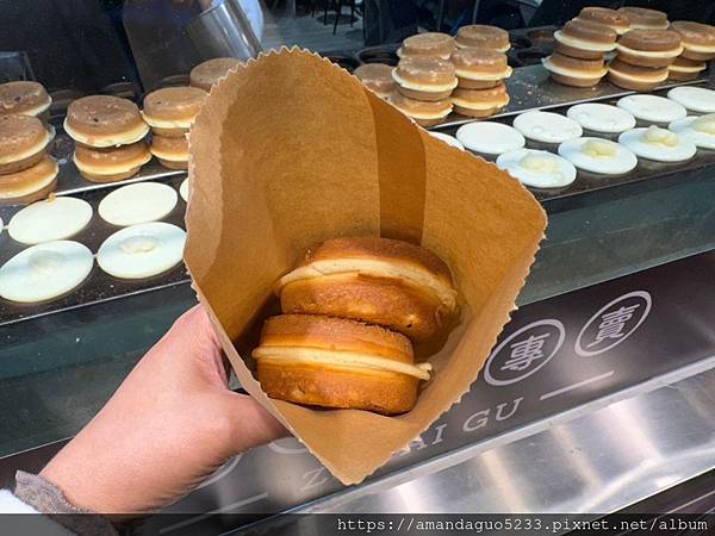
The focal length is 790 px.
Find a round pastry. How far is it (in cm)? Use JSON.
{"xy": [374, 285], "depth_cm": 33.4}
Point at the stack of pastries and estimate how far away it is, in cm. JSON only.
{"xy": [355, 325], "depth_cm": 32.2}
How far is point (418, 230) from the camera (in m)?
0.36
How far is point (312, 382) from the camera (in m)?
0.31
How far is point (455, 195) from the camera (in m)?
0.33
